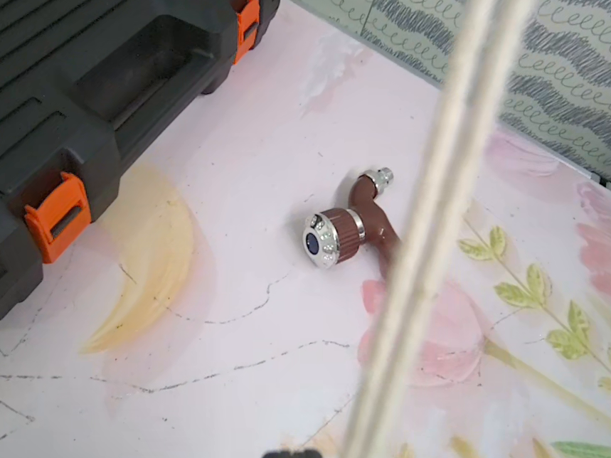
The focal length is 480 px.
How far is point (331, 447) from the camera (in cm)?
29.6
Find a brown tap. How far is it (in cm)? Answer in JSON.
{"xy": [340, 228], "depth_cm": 33.9}
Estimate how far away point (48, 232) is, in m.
0.27
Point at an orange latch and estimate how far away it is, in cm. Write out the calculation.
Position in the image: (60, 220)
Edges: (35, 238), (84, 191)
Apparent size = √((84 - 35)² + (238 - 191)²) = 68 px
Actual size ≈ 3.7 cm
Depth = focal length · actual size / apparent size = 480 · 3.7 / 68 = 26.1 cm
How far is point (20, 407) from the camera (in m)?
0.27
